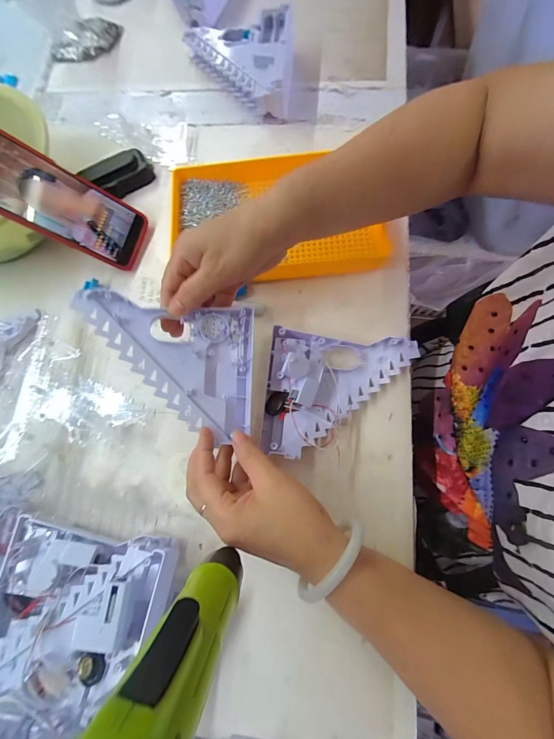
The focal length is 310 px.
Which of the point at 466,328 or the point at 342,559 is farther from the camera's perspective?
the point at 466,328

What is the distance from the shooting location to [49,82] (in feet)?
1.520

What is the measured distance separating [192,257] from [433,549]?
0.437m

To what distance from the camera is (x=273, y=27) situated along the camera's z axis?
1.365 feet

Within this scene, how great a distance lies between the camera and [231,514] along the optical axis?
0.227 metres

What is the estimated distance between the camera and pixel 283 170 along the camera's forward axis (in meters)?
0.376

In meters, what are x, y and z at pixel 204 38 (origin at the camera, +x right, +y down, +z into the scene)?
(-0.103, -0.465, 0.429)

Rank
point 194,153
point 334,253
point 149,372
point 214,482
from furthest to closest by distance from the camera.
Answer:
point 194,153 → point 334,253 → point 149,372 → point 214,482

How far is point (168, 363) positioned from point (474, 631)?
1.084 ft

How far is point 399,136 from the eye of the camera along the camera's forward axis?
9.56 inches

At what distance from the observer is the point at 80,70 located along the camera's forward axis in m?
0.467

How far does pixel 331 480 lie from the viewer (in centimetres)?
31.2

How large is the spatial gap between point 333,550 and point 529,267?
0.262 metres

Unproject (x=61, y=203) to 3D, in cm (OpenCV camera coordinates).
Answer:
(-24.1, -18.6, 34.1)

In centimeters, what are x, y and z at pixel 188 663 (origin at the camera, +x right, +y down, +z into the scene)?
(-3.3, 11.0, 11.5)

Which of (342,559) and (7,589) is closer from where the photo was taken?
(342,559)

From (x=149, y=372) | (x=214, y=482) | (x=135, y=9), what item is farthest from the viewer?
(x=135, y=9)

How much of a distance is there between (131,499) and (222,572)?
0.604ft

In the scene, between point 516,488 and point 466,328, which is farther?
point 466,328

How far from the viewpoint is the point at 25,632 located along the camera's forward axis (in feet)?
0.878

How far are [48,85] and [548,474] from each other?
0.776m

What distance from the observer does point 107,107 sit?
0.453 m

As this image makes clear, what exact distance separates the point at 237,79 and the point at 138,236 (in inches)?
10.07
